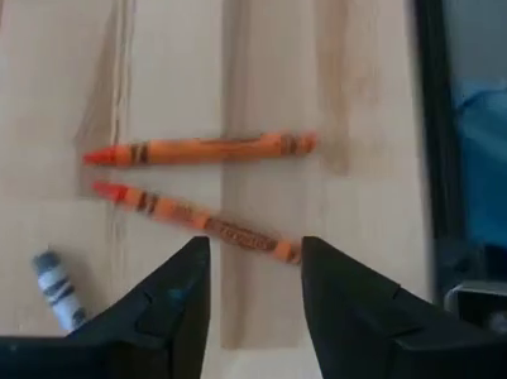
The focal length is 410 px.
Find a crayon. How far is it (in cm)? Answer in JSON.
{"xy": [274, 144], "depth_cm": 16.9}
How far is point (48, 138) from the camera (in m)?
0.15
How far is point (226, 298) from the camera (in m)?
0.16
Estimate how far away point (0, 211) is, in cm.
14.7
